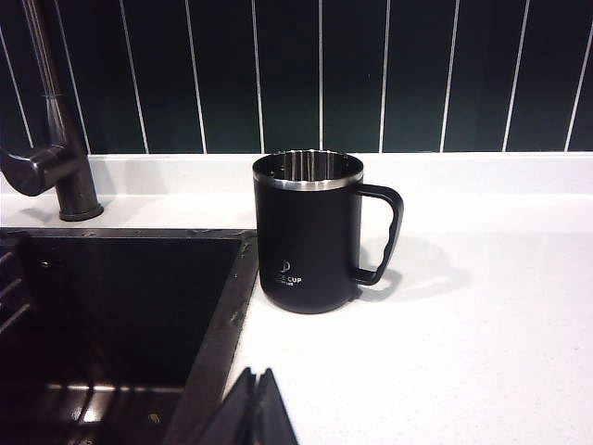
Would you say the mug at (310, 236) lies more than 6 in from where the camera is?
Yep.
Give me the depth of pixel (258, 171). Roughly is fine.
I'd estimate 31 cm.
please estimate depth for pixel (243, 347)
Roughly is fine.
I'd estimate 30 cm.
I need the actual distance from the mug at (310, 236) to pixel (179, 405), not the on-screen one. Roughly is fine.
About 13 cm.
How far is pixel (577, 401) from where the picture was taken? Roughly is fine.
I'd estimate 25 cm.
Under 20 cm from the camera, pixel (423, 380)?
Nope.
